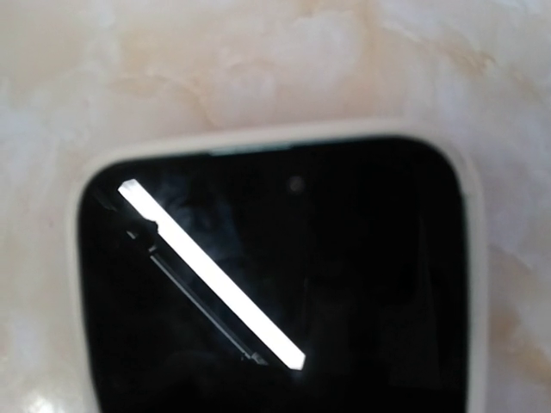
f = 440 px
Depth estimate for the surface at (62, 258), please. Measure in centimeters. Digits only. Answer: 11.7
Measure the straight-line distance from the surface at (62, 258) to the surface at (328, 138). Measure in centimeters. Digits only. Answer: 8.3
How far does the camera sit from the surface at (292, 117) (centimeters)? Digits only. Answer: 12.4
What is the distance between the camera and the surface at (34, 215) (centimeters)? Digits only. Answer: 12.0
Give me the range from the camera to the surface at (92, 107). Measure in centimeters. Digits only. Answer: 12.7
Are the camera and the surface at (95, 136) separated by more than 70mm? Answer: yep
